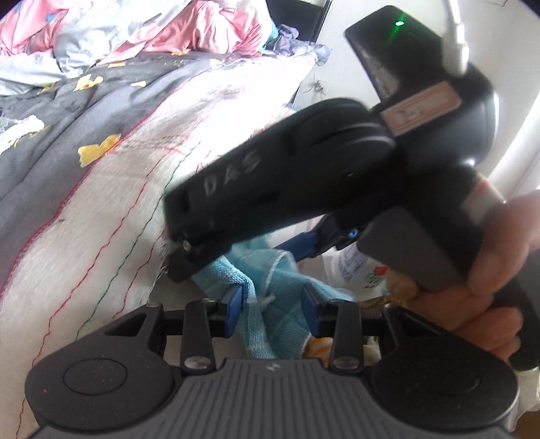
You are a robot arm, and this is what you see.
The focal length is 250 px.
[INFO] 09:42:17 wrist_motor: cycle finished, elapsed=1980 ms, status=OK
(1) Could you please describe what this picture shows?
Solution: A black gripper is closed on some blue-green material above a pale striped fabric, with a hand at the right and more crumpled cloth in the background.
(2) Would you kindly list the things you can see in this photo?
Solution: Black gripper, blue-green material, striped fabric, crumpled pink cloth, hand
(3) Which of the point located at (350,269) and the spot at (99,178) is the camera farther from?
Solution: The point located at (350,269)
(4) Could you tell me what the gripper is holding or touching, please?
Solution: It appears to be gripping a piece of soft, blue-green material.
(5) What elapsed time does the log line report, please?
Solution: 1980 ms
